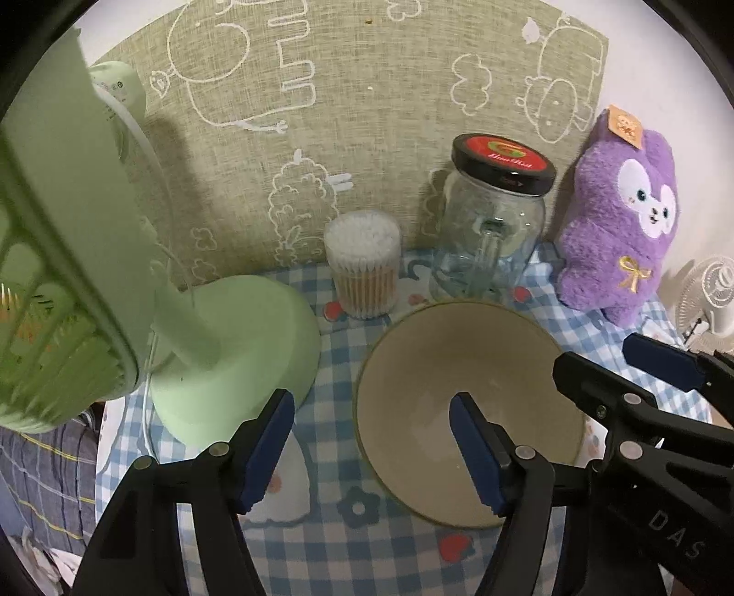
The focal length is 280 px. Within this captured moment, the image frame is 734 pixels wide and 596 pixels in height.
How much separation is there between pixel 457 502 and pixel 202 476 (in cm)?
10.4

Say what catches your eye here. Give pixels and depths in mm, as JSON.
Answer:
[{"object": "bowl", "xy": [467, 367], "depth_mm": 164}]

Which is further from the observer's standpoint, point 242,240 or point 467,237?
point 242,240

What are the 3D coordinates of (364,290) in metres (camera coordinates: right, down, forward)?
(-0.005, -0.022, 0.214)

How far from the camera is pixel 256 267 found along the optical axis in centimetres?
27.8

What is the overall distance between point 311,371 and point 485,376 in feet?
0.412

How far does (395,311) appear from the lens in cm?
24.3

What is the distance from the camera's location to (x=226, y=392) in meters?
0.184

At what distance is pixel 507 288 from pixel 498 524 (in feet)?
0.554

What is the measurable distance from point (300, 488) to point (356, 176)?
242 mm

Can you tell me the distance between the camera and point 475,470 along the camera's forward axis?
0.078 metres

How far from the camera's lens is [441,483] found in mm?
115

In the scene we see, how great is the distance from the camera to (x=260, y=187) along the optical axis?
207mm

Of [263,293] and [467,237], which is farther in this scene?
[263,293]

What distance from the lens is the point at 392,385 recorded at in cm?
14.7

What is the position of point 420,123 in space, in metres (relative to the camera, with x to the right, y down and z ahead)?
(0.039, -0.153, 0.178)

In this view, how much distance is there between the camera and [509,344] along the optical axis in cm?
15.5

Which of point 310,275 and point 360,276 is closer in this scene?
point 360,276
